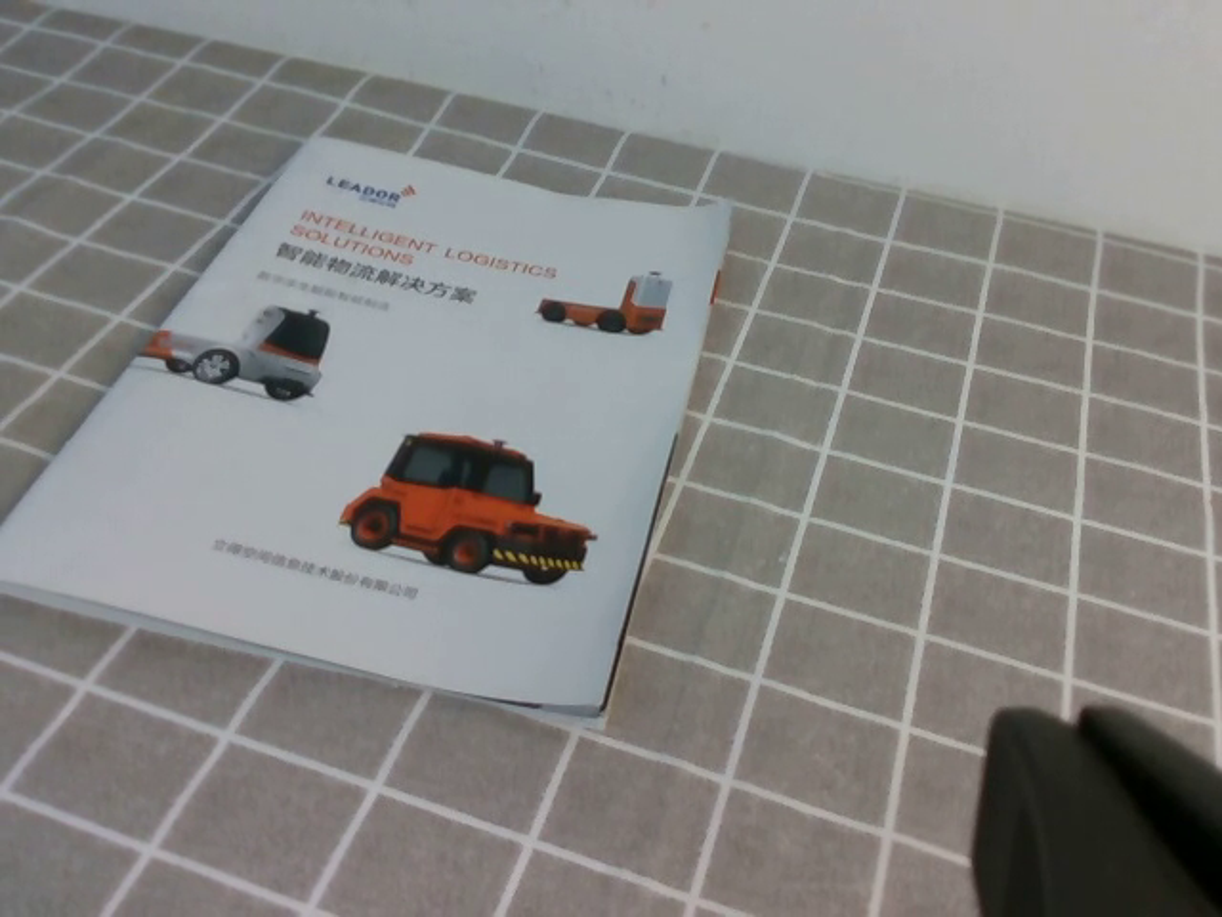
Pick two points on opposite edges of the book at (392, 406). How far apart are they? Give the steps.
Actual span: about 22.0 cm
Endpoints: (141, 352), (669, 466)
Apparent span = sqrt((669 - 141)^2 + (466 - 352)^2) = 540 px
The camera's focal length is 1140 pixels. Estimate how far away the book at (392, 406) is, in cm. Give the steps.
Distance from the camera = focal length * actual span / apparent span = 1140 * 22.0 / 540 = 46.4 cm
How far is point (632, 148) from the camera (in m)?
0.612
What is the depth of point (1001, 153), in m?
0.571
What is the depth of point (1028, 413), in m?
0.483
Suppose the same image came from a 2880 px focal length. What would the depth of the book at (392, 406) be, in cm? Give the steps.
Distance from the camera = focal length * actual span / apparent span = 2880 * 22.0 / 540 = 117.3 cm
